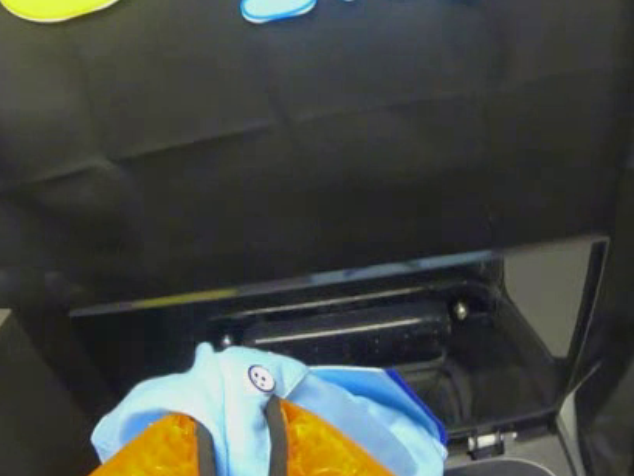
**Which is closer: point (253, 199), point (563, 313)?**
point (563, 313)

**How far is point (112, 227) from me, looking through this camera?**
82.1 cm

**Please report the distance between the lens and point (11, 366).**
30.8 cm

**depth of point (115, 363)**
33.7 cm

